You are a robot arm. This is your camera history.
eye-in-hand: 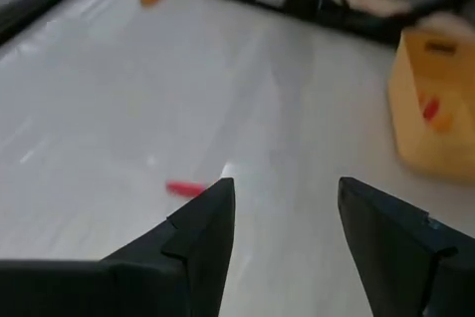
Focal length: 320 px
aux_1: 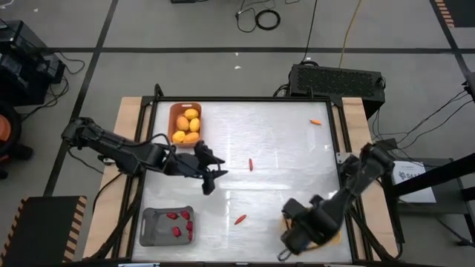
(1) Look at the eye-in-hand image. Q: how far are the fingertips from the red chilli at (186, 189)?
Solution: It measures 9.8 in.
